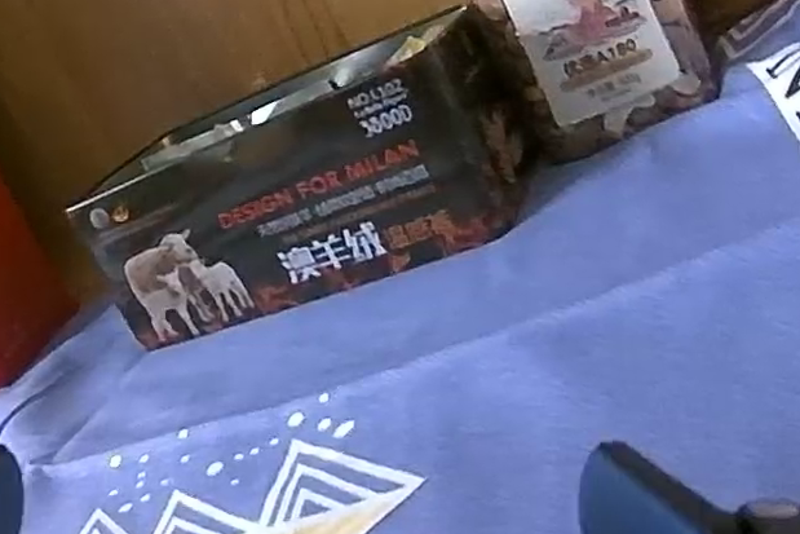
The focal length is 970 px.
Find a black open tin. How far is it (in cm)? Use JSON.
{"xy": [296, 213], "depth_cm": 41.8}
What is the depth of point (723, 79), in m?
0.41
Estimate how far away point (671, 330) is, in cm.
25.4
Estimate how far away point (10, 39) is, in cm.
59.7
